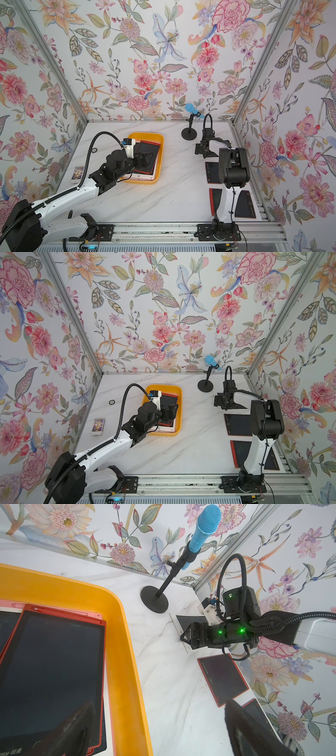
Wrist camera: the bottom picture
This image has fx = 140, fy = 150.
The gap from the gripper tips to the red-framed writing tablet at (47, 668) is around 22.0 cm.
